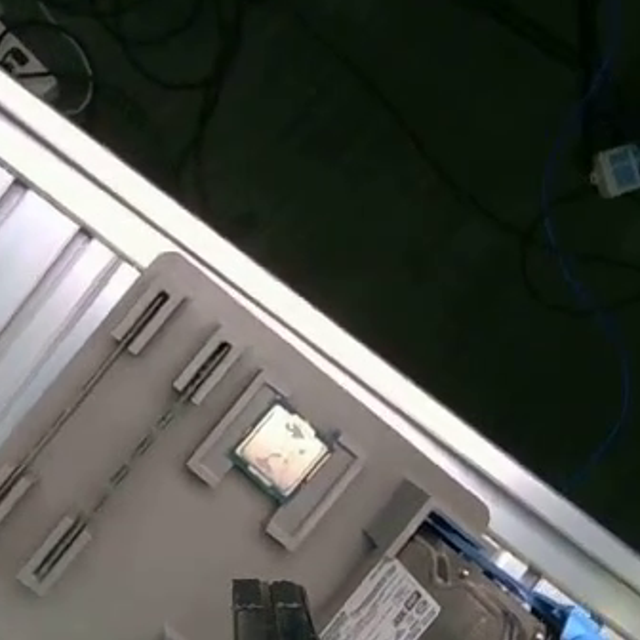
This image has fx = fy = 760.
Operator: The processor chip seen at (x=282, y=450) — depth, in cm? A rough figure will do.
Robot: It's 35 centimeters away.
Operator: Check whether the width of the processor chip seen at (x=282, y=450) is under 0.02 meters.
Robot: no
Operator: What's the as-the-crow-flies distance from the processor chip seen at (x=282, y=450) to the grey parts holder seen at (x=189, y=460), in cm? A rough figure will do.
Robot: About 4 centimeters.
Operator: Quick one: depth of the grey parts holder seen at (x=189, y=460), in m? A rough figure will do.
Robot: It's 0.35 meters away.
